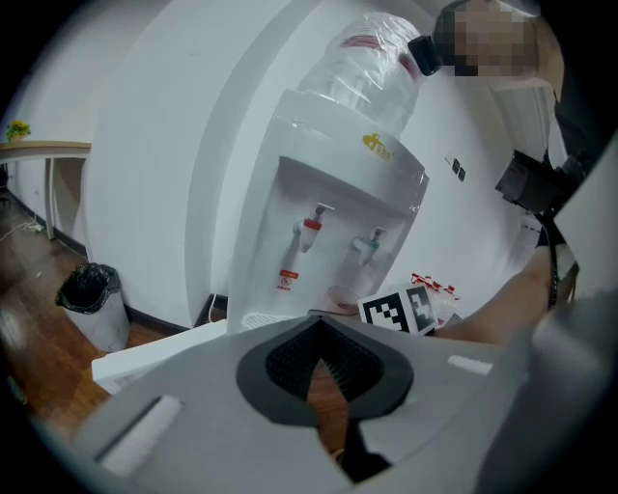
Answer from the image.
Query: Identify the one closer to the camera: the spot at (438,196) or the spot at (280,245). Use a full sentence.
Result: Between the spot at (438,196) and the spot at (280,245), the one that comes first in depth is the spot at (280,245).
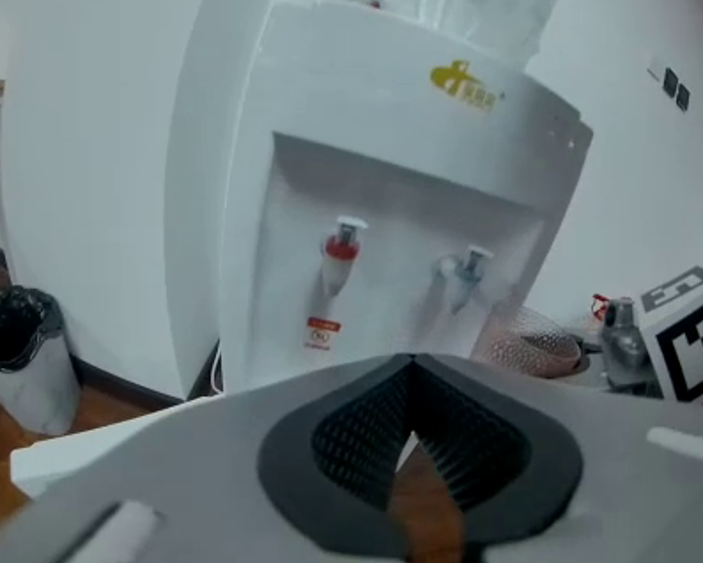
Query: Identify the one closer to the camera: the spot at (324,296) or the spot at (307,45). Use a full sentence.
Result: Between the spot at (324,296) and the spot at (307,45), the one that comes first in depth is the spot at (307,45).
